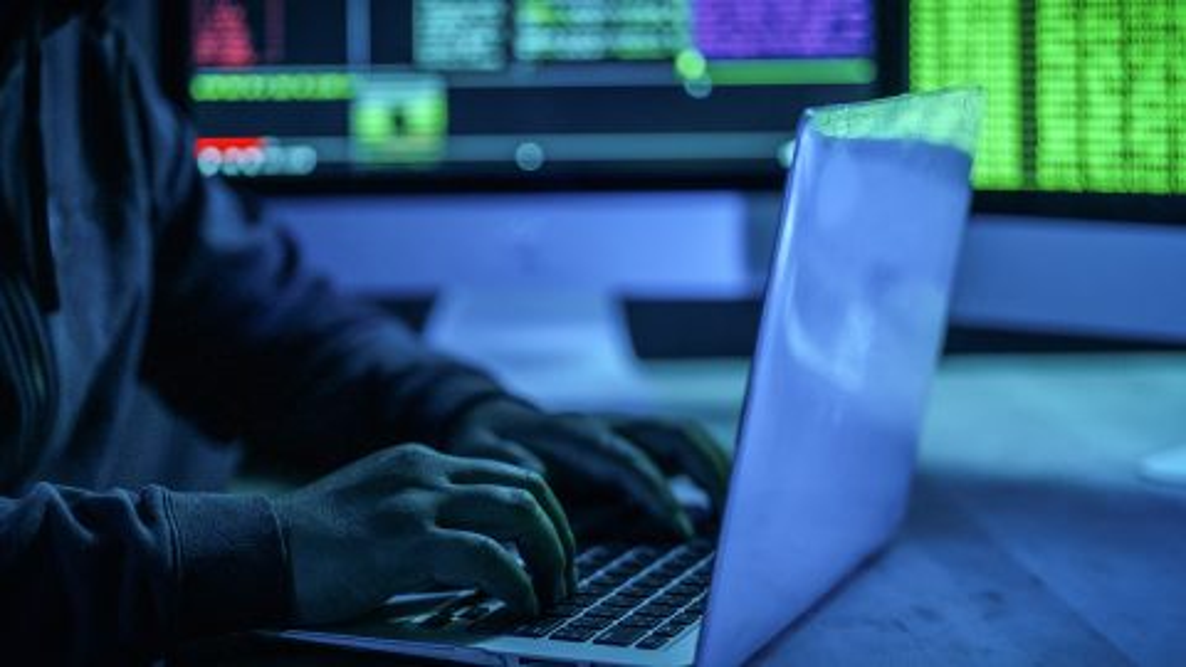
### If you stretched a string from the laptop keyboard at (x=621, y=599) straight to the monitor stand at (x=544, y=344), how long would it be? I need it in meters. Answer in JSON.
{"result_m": 0.93}

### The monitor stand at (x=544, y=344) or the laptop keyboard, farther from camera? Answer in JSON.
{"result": "monitor stand"}

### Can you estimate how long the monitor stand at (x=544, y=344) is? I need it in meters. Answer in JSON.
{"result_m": 0.20}

